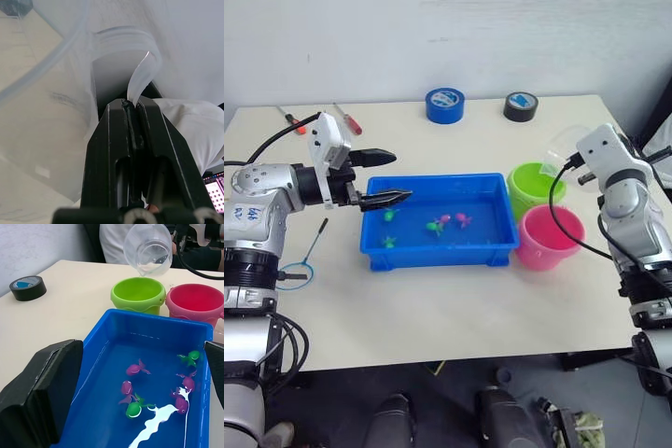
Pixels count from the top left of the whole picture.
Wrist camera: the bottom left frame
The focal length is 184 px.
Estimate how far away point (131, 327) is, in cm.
36.8
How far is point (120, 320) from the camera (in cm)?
36.8
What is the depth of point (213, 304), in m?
0.40
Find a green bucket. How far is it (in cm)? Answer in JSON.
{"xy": [139, 295], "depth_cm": 45.6}
